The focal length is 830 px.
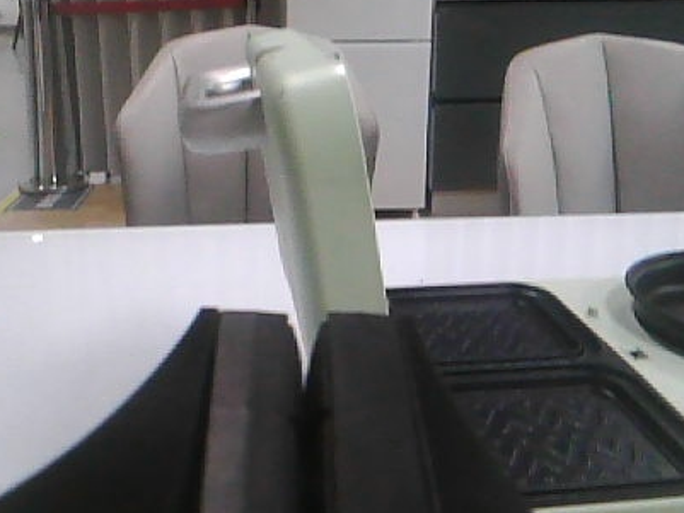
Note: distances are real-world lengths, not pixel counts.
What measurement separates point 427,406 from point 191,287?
684 millimetres

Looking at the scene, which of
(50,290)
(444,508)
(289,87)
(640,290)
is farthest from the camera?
(50,290)

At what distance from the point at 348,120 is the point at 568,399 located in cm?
23.4

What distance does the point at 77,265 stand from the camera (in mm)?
819

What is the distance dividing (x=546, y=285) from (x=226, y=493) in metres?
0.549

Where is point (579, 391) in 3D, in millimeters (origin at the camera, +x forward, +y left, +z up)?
(478, -130, -73)

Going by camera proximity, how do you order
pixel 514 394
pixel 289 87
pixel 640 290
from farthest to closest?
pixel 640 290 → pixel 514 394 → pixel 289 87

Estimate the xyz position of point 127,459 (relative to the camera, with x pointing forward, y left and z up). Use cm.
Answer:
(8.2, 2.1, -1.9)

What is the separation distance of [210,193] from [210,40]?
0.298m

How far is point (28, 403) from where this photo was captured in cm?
56.6

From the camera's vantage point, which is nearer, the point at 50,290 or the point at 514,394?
the point at 514,394

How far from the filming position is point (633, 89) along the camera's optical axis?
4.666ft

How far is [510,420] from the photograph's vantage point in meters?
0.447

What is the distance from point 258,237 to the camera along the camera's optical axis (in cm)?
90.1

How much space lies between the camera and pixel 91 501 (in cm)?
7.4

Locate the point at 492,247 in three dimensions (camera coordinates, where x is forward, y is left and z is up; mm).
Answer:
(871, -154, 9)

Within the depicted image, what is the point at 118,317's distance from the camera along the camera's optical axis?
0.697 m

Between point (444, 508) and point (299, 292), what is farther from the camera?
point (299, 292)

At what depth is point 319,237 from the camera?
0.321m

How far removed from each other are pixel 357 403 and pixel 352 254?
0.756ft

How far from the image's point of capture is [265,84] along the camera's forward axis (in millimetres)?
333

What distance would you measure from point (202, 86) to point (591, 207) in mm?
1139

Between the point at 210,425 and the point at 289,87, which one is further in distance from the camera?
the point at 289,87
